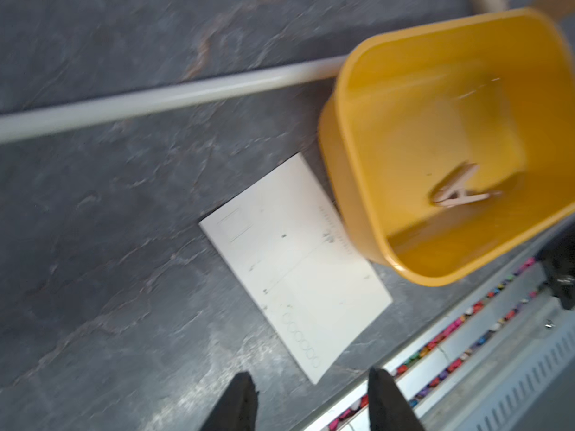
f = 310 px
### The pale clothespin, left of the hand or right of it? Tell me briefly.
Right.

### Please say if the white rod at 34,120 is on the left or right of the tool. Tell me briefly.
left

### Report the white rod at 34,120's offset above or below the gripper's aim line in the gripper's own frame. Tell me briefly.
A correction of 0.048 metres up.

